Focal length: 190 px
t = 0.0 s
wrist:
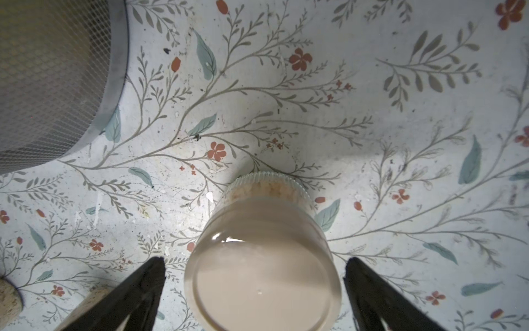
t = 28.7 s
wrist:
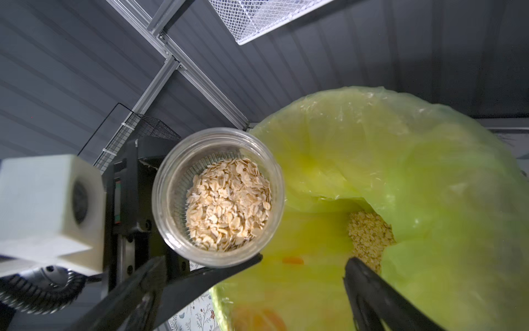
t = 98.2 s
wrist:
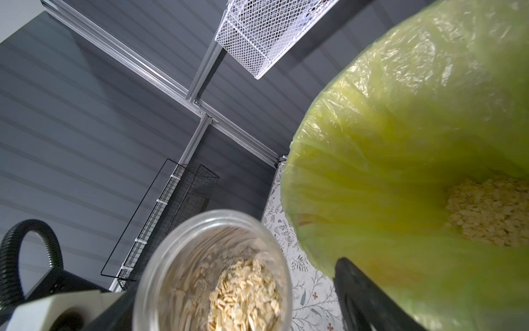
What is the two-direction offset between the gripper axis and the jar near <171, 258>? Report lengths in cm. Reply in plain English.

3.1 cm to the left and 2.8 cm up, then it's aligned.

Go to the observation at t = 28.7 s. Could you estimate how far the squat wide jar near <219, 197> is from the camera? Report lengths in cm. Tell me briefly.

Roughly 12.8 cm from the viewpoint.

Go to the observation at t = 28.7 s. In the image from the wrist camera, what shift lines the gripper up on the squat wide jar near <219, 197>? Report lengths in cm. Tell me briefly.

2.6 cm to the left and 1.0 cm up, roughly.

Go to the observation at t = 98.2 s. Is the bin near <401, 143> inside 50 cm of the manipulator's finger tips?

Yes.

